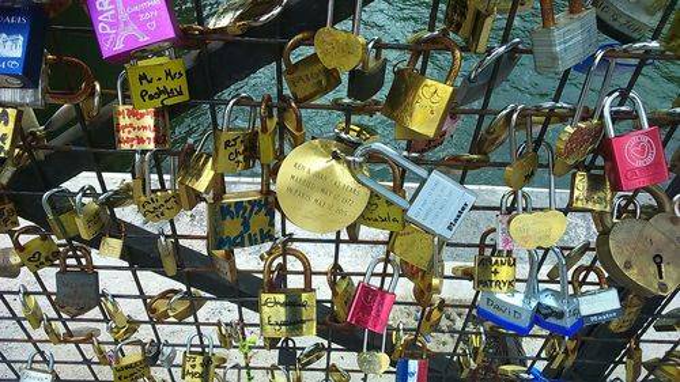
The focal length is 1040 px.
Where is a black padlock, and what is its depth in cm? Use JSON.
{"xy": [367, 75], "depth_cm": 74.9}
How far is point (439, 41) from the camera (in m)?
0.74
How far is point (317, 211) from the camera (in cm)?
76.6
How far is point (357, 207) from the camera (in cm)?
76.7
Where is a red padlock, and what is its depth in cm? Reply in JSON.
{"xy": [633, 150], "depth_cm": 76.2}
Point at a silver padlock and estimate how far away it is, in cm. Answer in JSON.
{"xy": [426, 199], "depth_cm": 74.0}
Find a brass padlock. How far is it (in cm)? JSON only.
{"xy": [90, 215], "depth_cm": 83.3}
